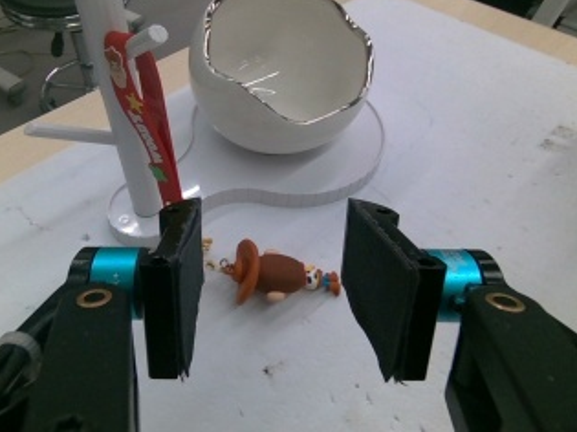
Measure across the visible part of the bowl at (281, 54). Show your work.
True size ≈ 12.9 cm
Edge pixels: (191, 73), (370, 73)
Size in the image = 370 - 191 = 179 px
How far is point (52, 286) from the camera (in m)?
0.260
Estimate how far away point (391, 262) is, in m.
0.081
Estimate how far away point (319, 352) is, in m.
0.238
